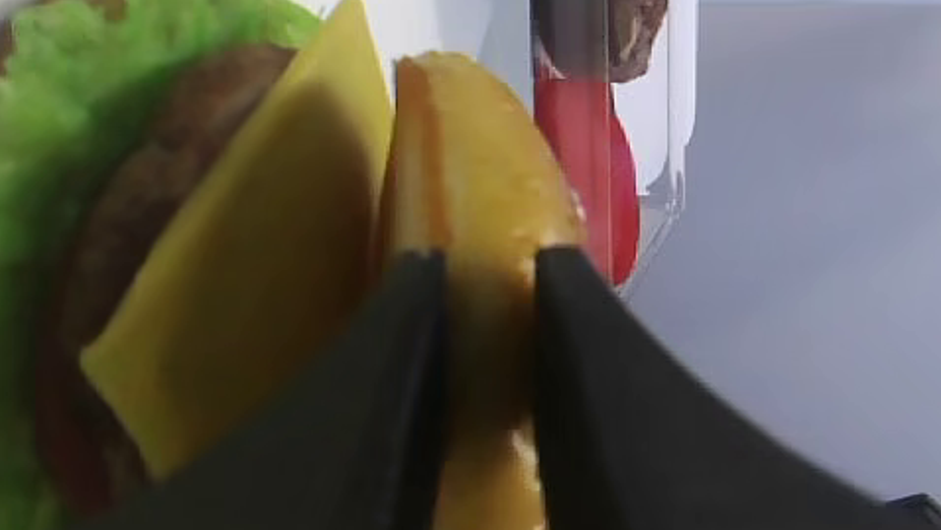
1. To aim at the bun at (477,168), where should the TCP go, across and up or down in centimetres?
Left by 0.1cm, up by 2.0cm
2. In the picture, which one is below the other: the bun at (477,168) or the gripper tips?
The gripper tips
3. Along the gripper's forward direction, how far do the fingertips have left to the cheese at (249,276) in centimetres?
1.7cm
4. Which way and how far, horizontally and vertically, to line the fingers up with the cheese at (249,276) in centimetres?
Left by 3.3cm, up by 0.2cm
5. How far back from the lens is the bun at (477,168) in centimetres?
12.6cm
